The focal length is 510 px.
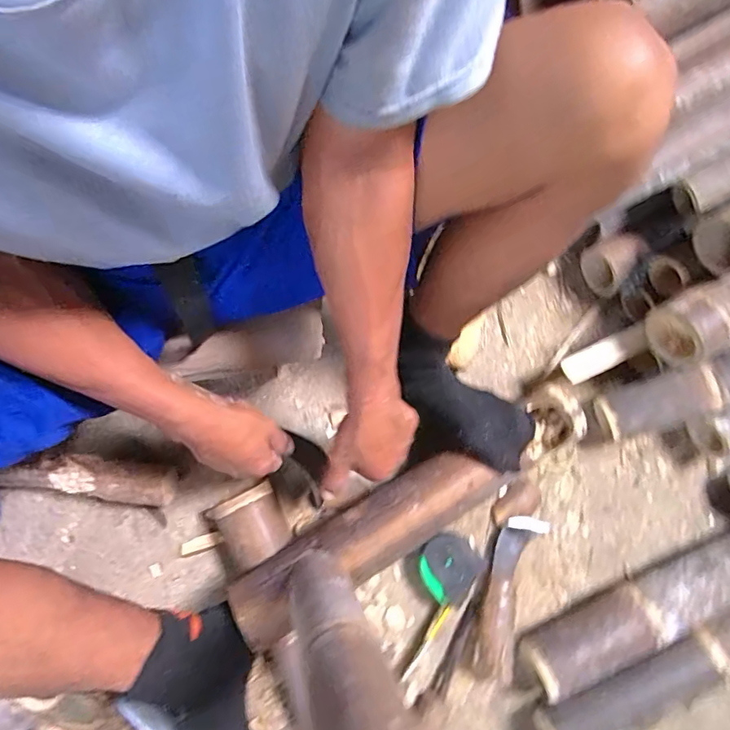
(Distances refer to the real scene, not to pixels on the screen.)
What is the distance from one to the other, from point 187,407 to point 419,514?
294 mm

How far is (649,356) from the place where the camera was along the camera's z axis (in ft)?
2.27

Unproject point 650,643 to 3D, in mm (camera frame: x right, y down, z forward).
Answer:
(339, 331, 600)

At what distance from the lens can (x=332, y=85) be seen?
287mm

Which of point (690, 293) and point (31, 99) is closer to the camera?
point (31, 99)

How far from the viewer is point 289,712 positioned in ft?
2.07

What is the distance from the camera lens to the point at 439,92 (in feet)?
1.03

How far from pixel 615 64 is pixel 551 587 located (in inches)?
24.12

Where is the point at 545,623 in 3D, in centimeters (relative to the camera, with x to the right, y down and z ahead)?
(24.2, 34.7, 67.8)

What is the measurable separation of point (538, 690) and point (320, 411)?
447 mm

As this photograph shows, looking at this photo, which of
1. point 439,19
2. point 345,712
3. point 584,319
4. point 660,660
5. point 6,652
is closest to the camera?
point 439,19

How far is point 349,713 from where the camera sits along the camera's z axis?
11.96 inches

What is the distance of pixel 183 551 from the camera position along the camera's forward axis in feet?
2.18

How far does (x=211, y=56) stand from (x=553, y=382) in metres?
0.58

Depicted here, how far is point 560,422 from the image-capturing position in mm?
667

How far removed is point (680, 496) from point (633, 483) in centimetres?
6.9

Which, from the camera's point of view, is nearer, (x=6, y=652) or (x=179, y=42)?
(x=179, y=42)

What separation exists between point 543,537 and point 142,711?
1.795 ft

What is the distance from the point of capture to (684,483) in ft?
2.33

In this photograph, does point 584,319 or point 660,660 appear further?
point 584,319

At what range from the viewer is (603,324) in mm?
750

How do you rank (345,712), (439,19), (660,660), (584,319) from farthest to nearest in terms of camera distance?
1. (584,319)
2. (660,660)
3. (345,712)
4. (439,19)

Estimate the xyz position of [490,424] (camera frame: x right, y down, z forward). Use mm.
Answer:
(150, 72, 607)
